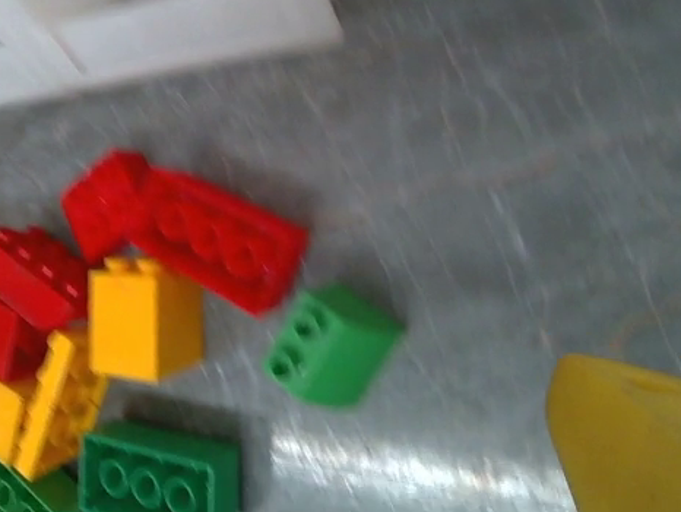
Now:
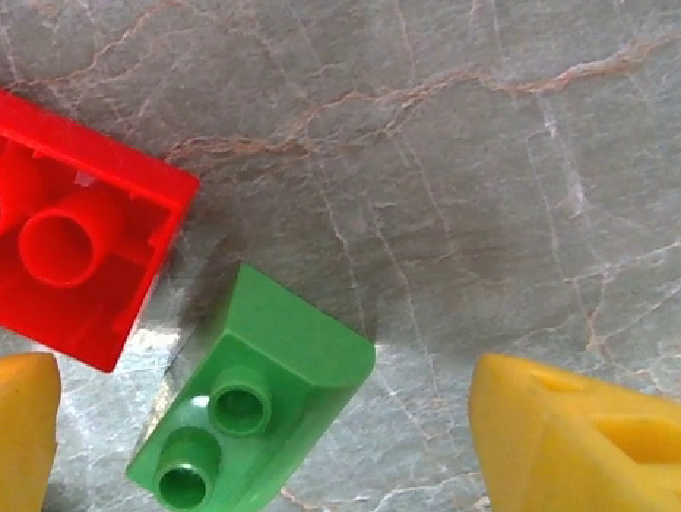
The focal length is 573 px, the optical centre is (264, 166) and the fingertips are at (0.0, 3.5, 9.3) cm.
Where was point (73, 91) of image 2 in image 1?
[256, 192]
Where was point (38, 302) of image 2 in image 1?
[230, 284]
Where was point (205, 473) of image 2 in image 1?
[292, 364]
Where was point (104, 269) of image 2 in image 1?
[259, 271]
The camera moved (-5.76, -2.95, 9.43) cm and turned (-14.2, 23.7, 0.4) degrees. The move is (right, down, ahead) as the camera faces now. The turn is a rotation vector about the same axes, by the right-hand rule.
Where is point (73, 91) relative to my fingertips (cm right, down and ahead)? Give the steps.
Match in image 1: (256, 192)
Lens distortion: small
With the camera's turn undone = (256, 192) rotated by (14.2, -23.7, -0.4) degrees = (-2, 42)
Shift in x = -2 - 73 = -75 px
Pixels from centre = -2 - 264 = -266 px
Depth = (focal length * move right - pixels from centre * move ahead) / shift = (573 * (-5.76) - (-266) * 9.43) / (-75) = (-3300.48 - (-2508.38)) / (-75) = -792.1 / (-75) = 10.6 cm
Right of the camera = (x - centre x) * depth / focal length = (73 - 264) * 10.6 / 573 = -3.5 cm
Down from the camera = (y - centre y) * depth / focal length = (91 - 166) * 10.6 / 573 = -1.4 cm
Offset = (right, down, depth) - fingertips = (-3.5, -1.4, 10.6) - (0.0, 3.5, 9.3) = (-3.5, -4.9, 1.3) cm
Between the fingers? no
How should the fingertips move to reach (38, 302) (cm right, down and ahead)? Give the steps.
Match in image 1: (230, 284)
Lens distortion: small
With the camera's turn undone = (230, 284) rotated by (14.2, -23.7, -0.4) degrees = (-26, 145)
Shift in y = 145 - 302 = -157 px
Pixels from centre = 145 - 166 = -21 px
Depth = (focal length * move down - pixels from centre * move ahead) / shift = (573 * (-2.95) - (-21) * 9.43) / (-157) = (-1690.35 - (-198.03)) / (-157) = -1492.32 / (-157) = 9.5 cm
Right of the camera = (x - centre x) * depth / focal length = (38 - 264) * 9.5 / 573 = -3.7 cm
Down from the camera = (y - centre y) * depth / focal length = (302 - 166) * 9.5 / 573 = 2.3 cm
Offset = (right, down, depth) - fingertips = (-3.7, 2.3, 9.5) - (0.0, 3.5, 9.3) = (-3.7, -1.2, 0.2) cm
Between the fingers? maybe
